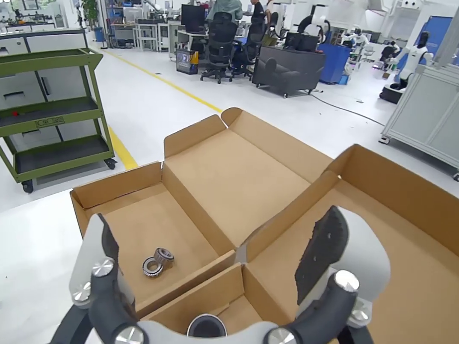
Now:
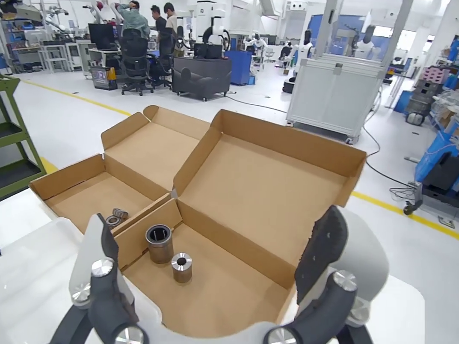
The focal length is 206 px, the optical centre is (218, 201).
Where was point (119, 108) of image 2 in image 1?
[196, 95]
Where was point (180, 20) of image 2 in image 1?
[277, 6]
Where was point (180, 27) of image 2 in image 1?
[275, 14]
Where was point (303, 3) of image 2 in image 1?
[418, 1]
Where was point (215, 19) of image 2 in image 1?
[317, 7]
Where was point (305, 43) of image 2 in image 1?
[419, 46]
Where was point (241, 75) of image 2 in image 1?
[333, 73]
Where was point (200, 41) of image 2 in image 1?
[295, 30]
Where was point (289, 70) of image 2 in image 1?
[390, 74]
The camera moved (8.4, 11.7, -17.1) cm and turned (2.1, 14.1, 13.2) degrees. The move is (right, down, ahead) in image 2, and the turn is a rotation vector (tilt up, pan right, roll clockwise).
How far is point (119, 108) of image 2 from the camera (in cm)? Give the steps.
In image 1: (196, 95)
Lens distortion: small
Without the rotation = (196, 95) rotated by (-2.1, -14.1, -13.2) degrees = (119, 111)
Disparity in y = 111 - 108 = 3 px, too small to triangulate
Depth by eye ≈ 299.7 cm
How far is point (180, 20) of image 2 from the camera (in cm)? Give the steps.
In image 1: (277, 6)
Lens distortion: too large to triangulate
Depth by eye ≈ 372.2 cm
